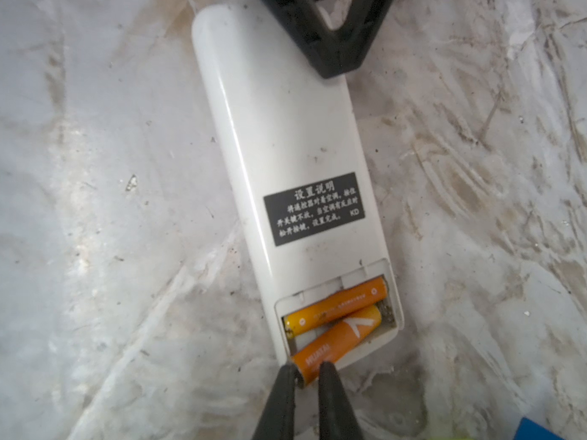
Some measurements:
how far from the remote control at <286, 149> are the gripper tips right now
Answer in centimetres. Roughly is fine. 7 cm
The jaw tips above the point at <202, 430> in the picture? yes
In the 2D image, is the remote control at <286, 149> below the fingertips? no
